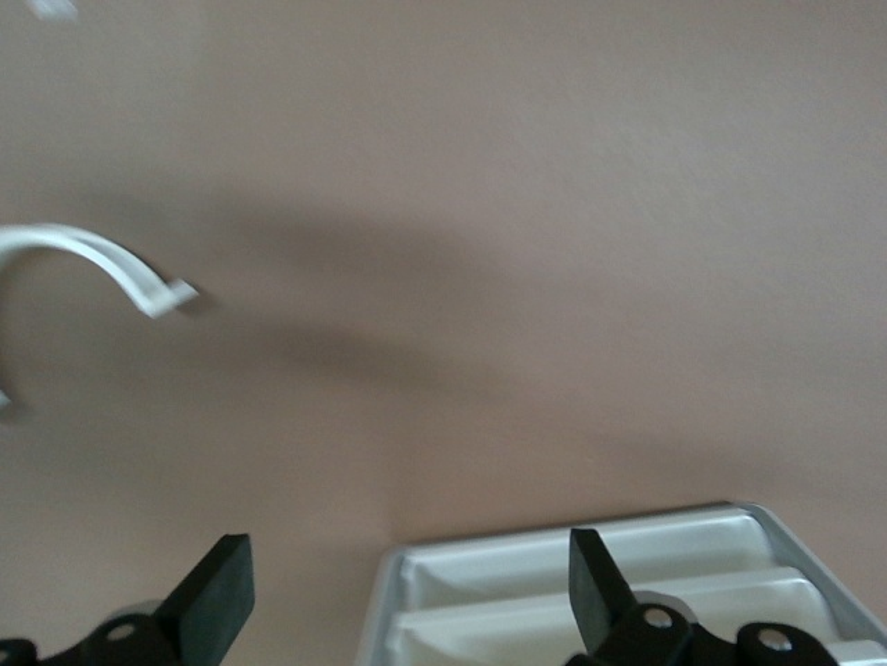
jaws-to-white curved clip @ (155, 297) translation ... Left by 184 mm, up by 73 mm and forward by 197 mm.
